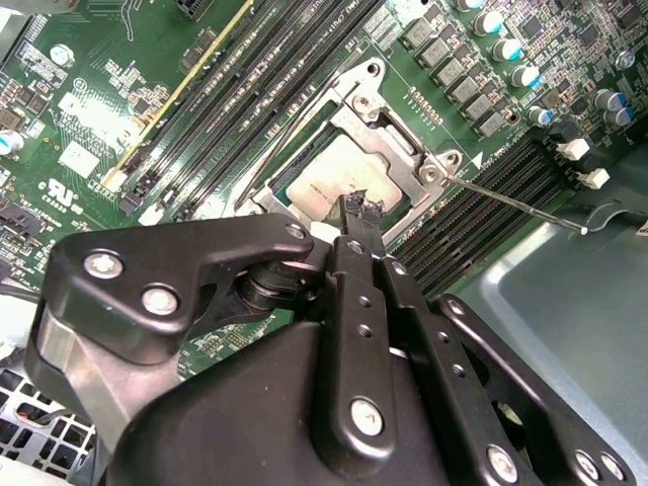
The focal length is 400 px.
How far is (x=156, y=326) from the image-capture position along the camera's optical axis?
0.221ft

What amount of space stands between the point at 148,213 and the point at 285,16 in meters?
0.097

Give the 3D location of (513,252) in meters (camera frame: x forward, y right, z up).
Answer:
(0.213, 0.102, -0.007)

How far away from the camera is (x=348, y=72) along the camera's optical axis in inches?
6.53

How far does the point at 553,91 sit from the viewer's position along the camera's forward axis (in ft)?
0.583

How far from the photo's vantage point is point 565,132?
16.9 centimetres

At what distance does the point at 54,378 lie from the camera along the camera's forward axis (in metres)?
0.076

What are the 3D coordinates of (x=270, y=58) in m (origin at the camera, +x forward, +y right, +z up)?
(0.161, -0.021, 0.073)

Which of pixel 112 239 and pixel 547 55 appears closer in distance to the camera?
pixel 112 239

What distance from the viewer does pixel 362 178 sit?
180 mm

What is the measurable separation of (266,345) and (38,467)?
0.205 m

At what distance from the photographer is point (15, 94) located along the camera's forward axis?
0.159 m

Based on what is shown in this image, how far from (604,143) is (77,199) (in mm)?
250

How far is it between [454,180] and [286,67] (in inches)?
3.50

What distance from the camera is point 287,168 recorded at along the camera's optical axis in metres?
0.180

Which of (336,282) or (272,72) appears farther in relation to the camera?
(272,72)

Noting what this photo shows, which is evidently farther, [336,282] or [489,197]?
[489,197]
